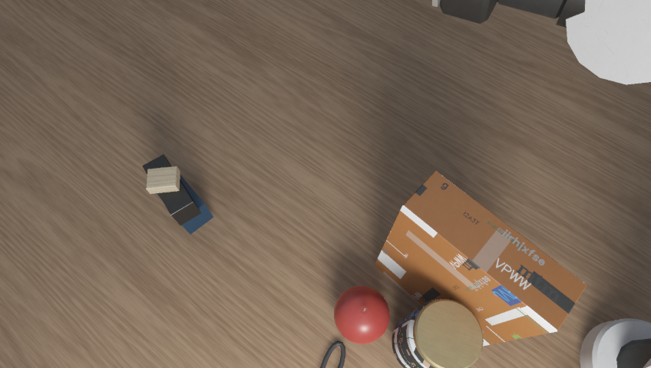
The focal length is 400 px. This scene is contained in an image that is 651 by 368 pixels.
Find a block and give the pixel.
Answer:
[163, 179]

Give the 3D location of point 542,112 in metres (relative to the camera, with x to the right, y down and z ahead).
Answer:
(0.393, -0.130, 0.724)

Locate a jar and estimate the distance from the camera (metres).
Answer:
[438, 336], 0.420 metres

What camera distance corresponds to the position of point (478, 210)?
0.39m

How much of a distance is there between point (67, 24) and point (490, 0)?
2.695 ft

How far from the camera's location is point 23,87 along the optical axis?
0.74 meters

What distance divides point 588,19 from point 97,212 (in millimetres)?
680

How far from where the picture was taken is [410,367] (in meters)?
0.50

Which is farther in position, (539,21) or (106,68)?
(539,21)

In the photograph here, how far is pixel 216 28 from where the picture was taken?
31.78 inches

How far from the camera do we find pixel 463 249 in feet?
1.22

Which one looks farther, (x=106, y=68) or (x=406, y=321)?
(x=106, y=68)

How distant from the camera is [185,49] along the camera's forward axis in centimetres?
78.2

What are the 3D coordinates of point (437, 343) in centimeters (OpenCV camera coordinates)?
(11.7, 16.7, 41.7)

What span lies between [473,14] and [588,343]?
0.46 meters

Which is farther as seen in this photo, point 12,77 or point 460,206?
point 12,77

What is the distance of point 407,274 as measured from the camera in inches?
20.42

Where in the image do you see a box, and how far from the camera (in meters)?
[476, 264], 0.364 meters

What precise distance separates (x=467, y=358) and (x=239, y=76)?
600mm

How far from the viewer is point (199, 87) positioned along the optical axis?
74.1cm
